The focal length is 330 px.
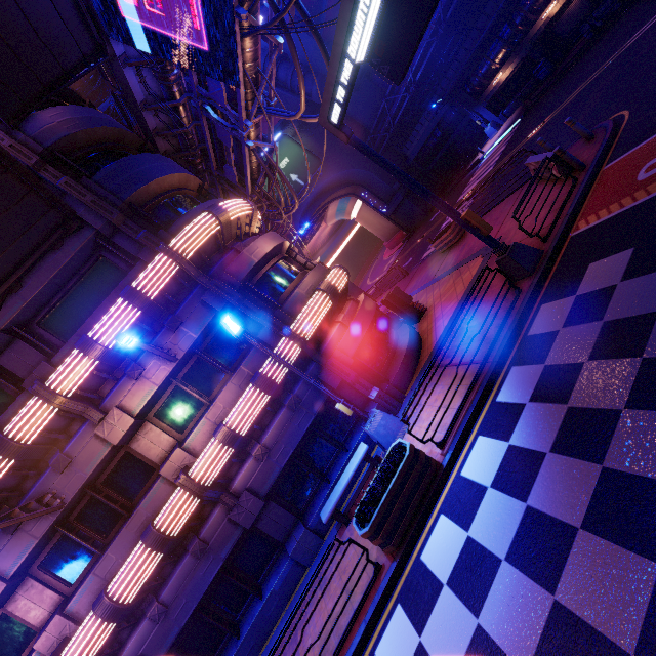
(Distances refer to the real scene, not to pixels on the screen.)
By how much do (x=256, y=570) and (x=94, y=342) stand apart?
8.68 metres

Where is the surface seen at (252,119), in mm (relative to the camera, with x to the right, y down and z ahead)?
(-2916, -8073, 12695)

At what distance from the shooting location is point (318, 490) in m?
11.2

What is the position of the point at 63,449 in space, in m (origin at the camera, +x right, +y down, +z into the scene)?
(-7.79, 3.57, 9.65)

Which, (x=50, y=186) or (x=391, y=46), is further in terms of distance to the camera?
(x=50, y=186)

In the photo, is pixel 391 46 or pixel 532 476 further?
pixel 391 46

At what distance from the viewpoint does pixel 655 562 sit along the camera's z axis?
3.51m

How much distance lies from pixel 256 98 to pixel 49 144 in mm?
7182

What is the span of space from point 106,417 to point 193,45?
11.6 metres

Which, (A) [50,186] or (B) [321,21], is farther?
(B) [321,21]

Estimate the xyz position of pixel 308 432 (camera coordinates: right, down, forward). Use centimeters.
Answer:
(-70, 363, 1145)

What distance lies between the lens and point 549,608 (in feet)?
13.5

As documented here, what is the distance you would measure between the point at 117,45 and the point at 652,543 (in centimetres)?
1795

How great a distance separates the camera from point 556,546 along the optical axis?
14.7ft

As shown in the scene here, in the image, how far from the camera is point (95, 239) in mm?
10867

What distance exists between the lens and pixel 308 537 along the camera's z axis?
10.3m

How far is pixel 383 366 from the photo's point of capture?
12461 millimetres

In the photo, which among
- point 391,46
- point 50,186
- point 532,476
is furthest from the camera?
point 50,186

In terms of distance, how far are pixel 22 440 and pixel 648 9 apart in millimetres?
28541

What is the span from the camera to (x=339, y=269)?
13219 millimetres

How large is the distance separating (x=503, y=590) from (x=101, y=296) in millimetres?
12973

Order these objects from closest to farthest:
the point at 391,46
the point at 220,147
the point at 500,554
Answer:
the point at 500,554, the point at 391,46, the point at 220,147

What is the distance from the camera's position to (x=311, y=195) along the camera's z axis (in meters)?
36.2
